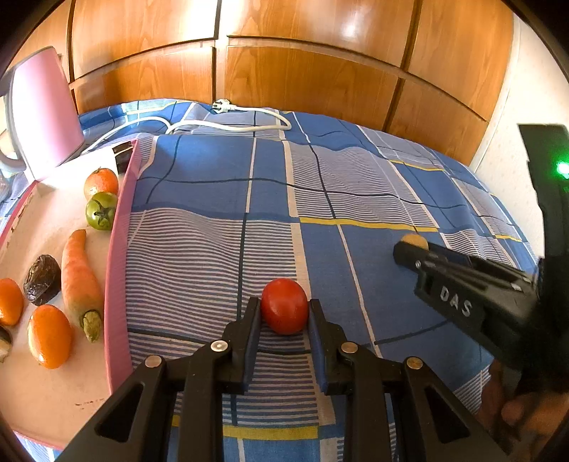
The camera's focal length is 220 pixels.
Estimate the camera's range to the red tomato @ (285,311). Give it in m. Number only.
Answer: 0.107
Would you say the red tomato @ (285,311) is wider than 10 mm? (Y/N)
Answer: Y
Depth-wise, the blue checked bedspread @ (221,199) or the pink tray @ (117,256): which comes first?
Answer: pink tray
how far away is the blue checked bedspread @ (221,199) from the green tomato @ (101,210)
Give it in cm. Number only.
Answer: 10.5
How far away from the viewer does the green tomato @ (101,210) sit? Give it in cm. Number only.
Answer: 12.2
